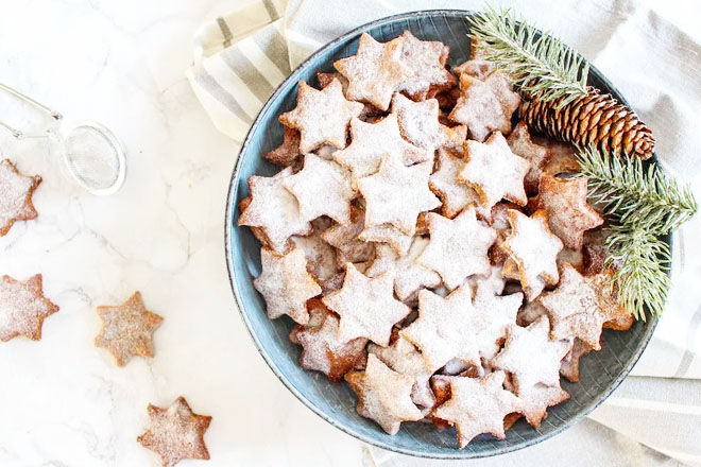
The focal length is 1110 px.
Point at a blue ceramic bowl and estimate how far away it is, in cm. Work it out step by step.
Position in the image: (279, 329)
Endpoints: (276, 90), (502, 450)
Apparent size = √((502 − 276)² + (450 − 90)²) = 425 px
Actual size ≈ 27.5 cm
Depth = focal length × actual size / apparent size = 1110 × 27.5 / 425 = 71.8 cm
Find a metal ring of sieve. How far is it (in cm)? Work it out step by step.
Position in the image: (92, 156)
Endpoints: (70, 124), (117, 190)
Apparent size = √((117 − 70)² + (190 − 124)²) = 81 px
Actual size ≈ 5.7 cm
Depth = focal length × actual size / apparent size = 1110 × 5.7 / 81 = 78.1 cm
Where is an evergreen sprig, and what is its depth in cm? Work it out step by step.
Position in the image: (637, 223)
Endpoints: (622, 159), (656, 314)
Apparent size = √((656 − 622)² + (314 − 159)²) = 159 px
Actual size ≈ 9.6 cm
Depth = focal length × actual size / apparent size = 1110 × 9.6 / 159 = 67.0 cm
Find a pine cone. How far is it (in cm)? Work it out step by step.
Position in the image: (591, 123)
Endpoints: (519, 107), (653, 138)
Apparent size = √((653 − 519)² + (138 − 107)²) = 138 px
Actual size ≈ 8.3 cm
Depth = focal length × actual size / apparent size = 1110 × 8.3 / 138 = 66.8 cm
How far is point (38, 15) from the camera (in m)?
0.796
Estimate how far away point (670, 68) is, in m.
0.752
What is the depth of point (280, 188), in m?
0.706
